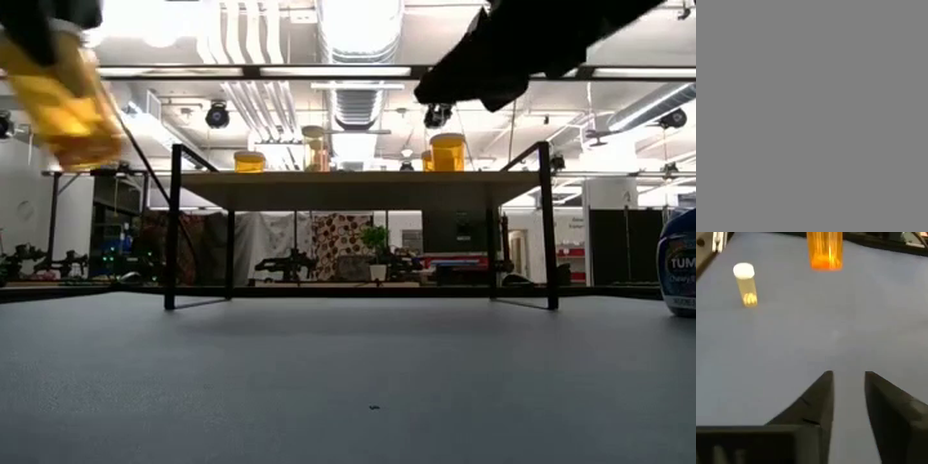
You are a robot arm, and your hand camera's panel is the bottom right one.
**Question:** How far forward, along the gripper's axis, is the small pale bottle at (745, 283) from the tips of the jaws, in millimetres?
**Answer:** 220 mm.

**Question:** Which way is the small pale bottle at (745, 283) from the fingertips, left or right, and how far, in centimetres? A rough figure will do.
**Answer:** Left: 14 cm.

